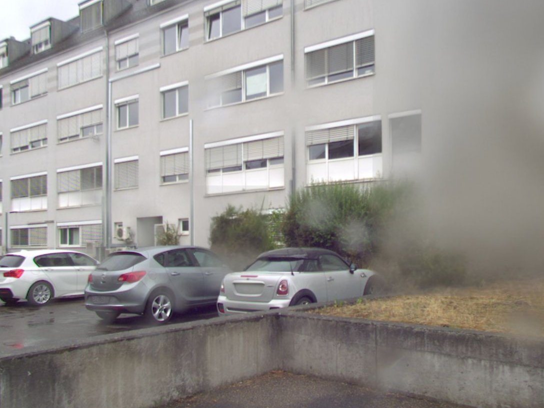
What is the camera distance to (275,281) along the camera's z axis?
781 cm

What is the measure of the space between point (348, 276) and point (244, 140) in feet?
43.0

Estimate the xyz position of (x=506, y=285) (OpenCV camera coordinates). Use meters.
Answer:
(4.29, 1.45, 9.21)

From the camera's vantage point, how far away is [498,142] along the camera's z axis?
51.7 feet

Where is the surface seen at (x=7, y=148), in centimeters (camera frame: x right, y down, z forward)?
(-1715, -351, 3212)

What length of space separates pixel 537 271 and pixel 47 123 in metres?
27.5

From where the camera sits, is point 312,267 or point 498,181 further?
point 498,181

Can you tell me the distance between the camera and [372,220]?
13.1 m

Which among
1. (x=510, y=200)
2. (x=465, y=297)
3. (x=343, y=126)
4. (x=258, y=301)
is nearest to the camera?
(x=465, y=297)

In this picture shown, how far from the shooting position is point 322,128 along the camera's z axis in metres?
19.3

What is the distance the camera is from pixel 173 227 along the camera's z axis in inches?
898

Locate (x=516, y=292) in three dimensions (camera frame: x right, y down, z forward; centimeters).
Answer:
(389, 137, 800)

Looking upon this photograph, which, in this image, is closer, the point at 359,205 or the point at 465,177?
the point at 359,205

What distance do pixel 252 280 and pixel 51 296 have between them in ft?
24.3

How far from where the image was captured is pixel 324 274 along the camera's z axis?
8505mm

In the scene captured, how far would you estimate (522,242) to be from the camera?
15172mm

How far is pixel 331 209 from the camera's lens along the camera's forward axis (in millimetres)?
13335

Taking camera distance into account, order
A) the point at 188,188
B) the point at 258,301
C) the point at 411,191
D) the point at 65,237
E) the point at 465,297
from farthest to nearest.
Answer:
the point at 65,237, the point at 188,188, the point at 411,191, the point at 258,301, the point at 465,297

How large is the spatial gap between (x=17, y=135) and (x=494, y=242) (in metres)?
30.2

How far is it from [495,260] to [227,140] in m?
13.7

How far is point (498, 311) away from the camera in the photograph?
18.7ft

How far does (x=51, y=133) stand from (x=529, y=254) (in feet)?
84.9
